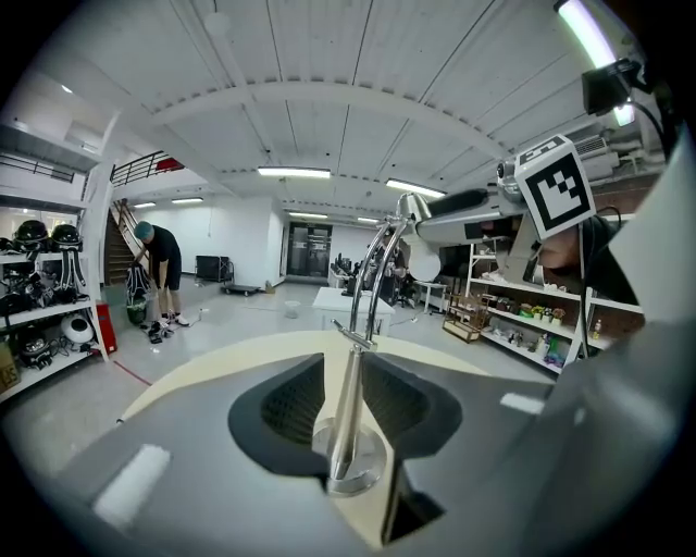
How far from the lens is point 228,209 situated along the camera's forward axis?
400.4 centimetres

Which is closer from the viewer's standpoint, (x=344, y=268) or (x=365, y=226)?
(x=344, y=268)

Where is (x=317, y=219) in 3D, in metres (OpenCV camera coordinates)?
(-0.803, -1.693, 4.918)

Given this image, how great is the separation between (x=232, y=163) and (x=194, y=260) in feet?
10.098

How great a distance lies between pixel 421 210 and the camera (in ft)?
0.598

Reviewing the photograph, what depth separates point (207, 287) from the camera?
125.95 inches

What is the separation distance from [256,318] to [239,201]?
137.80 inches

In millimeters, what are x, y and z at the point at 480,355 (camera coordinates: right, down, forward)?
(1975, 1180, 1798)

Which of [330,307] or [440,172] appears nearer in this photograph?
[330,307]

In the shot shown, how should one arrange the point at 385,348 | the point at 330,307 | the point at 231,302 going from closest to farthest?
1. the point at 385,348
2. the point at 330,307
3. the point at 231,302

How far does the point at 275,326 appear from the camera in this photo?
96.08 inches

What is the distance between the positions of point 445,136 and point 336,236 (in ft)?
12.383

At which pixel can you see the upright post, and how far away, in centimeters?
[349,381], 17.1 centimeters

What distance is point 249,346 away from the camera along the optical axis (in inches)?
21.16

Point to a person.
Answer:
[161, 272]

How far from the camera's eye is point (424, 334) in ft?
8.488

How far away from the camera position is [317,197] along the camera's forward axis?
459.7 centimetres

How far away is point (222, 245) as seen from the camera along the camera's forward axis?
407.2 centimetres

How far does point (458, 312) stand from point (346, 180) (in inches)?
145.06
